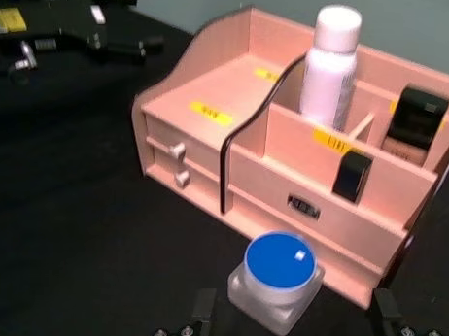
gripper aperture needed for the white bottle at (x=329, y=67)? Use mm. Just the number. 41
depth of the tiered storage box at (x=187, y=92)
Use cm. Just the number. 39.4
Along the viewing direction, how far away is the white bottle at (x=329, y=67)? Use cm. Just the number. 30.6
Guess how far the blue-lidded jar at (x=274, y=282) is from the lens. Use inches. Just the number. 10.7
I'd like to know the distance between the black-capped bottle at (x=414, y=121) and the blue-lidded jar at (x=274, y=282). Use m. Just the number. 0.168
